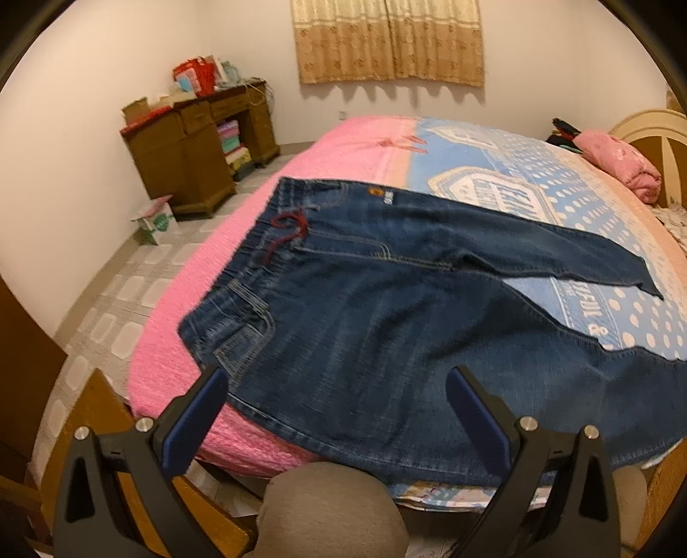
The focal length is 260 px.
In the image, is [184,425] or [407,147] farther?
[407,147]

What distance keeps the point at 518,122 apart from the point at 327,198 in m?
2.300

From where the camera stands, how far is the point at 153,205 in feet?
4.558

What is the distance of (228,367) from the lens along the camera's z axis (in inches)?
10.16

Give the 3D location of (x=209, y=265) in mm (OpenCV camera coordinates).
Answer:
(-205, -45, 393)

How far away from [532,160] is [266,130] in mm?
2091

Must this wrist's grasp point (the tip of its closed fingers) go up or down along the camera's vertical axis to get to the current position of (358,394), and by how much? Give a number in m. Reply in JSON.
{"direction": "down", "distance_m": 0.061}

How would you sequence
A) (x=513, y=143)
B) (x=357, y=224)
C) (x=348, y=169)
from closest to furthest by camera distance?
(x=357, y=224), (x=348, y=169), (x=513, y=143)

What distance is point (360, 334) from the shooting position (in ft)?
0.858

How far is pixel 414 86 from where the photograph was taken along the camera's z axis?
62.01 inches

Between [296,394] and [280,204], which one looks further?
[280,204]

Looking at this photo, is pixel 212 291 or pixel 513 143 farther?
pixel 513 143

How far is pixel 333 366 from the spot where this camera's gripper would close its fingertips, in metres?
0.124

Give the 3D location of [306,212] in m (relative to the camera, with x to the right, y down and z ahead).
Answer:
(-0.045, -0.128, 0.401)

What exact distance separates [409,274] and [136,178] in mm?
1999

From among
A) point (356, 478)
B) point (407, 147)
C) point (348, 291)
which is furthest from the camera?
point (407, 147)

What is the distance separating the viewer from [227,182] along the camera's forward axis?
162.2 centimetres

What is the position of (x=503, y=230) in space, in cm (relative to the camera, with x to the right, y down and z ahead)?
(31.1, -11.5, 40.1)

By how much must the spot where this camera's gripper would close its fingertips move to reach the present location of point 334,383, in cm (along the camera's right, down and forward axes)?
(0.0, 5.2, 11.0)

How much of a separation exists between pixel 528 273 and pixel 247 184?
1969mm

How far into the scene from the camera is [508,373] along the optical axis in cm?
22.7

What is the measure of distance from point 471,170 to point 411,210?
0.372m

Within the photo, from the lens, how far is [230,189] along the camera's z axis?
1670 mm

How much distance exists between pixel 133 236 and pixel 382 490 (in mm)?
1977

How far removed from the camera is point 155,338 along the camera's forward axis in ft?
1.064

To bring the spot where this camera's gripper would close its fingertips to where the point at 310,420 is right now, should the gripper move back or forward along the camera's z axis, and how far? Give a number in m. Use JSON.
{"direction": "forward", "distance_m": 0.094}

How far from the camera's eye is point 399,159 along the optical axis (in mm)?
610
